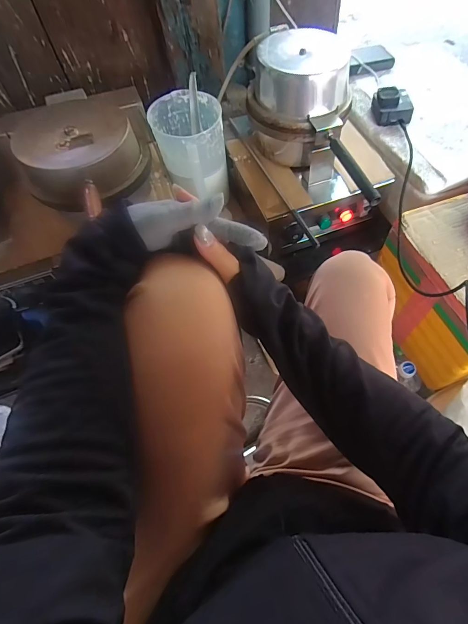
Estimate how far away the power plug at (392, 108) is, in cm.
74.5
